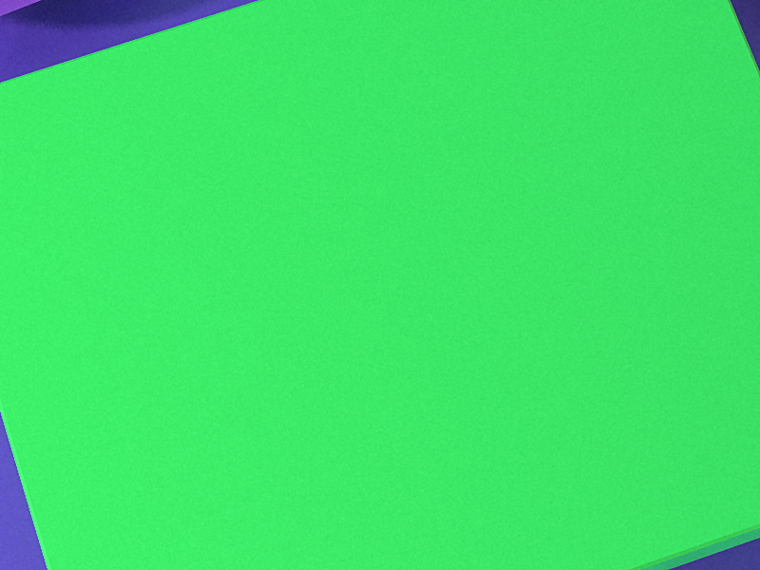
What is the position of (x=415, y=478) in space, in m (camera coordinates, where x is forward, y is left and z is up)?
(0.395, -0.007, -0.041)

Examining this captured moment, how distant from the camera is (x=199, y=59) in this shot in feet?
1.37

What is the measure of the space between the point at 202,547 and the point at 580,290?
3.83 inches

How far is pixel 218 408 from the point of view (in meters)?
0.40

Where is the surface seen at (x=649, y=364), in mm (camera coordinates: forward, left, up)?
(401, -57, -17)

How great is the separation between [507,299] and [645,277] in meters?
0.03

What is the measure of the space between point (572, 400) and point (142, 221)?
0.329ft

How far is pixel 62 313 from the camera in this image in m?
0.40

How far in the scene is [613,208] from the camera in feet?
1.34

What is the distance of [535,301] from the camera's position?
1.326 feet

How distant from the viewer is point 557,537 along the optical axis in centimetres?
39.2

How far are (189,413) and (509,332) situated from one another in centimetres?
7.0

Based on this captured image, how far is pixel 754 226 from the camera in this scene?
0.41m

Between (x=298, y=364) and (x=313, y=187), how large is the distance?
3.9 cm

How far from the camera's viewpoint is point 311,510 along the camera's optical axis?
393 millimetres

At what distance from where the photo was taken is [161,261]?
406 mm

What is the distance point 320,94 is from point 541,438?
90 millimetres

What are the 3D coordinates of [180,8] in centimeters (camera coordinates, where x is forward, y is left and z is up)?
(47.1, 5.0, 6.9)
